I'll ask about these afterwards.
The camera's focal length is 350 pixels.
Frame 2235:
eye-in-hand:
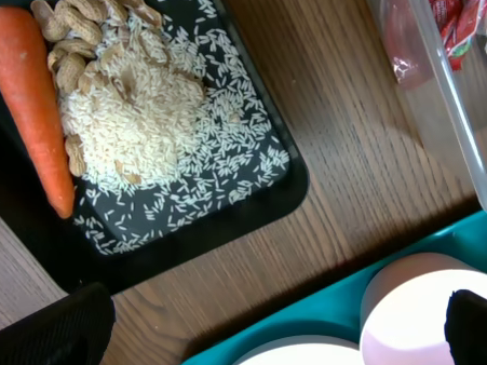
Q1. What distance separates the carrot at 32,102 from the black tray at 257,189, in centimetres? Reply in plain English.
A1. I'd say 15.3cm.

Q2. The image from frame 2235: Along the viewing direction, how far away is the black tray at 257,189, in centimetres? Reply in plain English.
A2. 26.0cm, roughly.

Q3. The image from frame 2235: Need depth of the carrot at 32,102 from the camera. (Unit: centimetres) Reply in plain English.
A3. It's about 22.6cm away.

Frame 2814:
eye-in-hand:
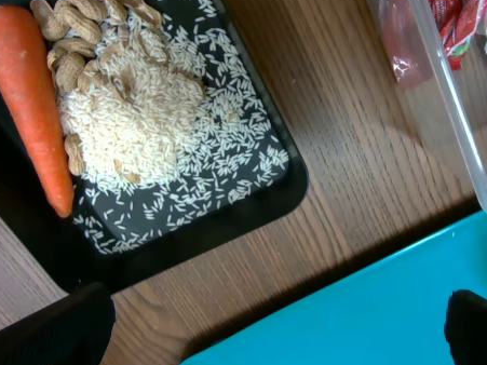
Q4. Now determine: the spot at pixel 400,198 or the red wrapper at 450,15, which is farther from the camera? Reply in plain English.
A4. Farther: the spot at pixel 400,198

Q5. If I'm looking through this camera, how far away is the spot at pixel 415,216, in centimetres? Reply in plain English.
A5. About 26.3cm from the camera.

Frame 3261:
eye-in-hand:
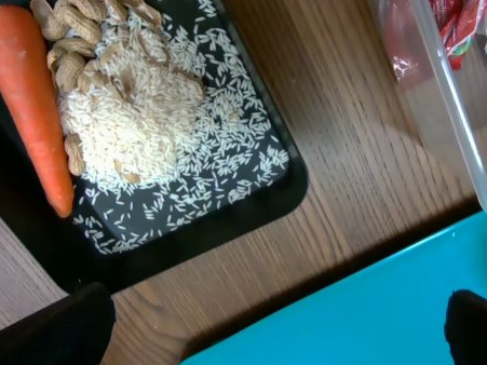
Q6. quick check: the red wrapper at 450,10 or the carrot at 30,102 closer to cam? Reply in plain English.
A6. The closer one is the red wrapper.

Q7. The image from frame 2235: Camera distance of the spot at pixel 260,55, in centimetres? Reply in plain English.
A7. About 23.3cm.

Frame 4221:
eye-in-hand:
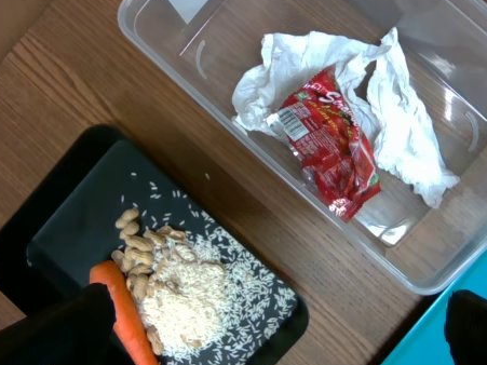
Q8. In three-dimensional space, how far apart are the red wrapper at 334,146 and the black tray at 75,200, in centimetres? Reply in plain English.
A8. Approximately 26.6cm.

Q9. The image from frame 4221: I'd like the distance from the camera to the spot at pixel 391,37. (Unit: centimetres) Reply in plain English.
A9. Estimated at 30.6cm.

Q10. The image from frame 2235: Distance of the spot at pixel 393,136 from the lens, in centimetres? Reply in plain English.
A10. That's 24.4cm.

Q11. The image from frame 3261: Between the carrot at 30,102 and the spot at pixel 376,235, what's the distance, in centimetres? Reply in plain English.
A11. Estimated: 25.5cm.

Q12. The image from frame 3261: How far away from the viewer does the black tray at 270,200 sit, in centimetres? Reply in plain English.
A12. The depth is 25.5cm.

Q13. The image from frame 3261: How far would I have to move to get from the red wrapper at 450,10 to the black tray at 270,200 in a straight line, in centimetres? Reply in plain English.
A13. They're about 16.5cm apart.

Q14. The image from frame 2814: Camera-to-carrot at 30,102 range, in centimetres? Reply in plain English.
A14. It's about 22.6cm away.

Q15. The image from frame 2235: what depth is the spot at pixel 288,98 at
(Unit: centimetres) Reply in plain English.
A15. Depth: 24.1cm.

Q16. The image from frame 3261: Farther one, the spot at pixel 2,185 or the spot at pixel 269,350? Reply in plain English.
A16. That's the spot at pixel 269,350.

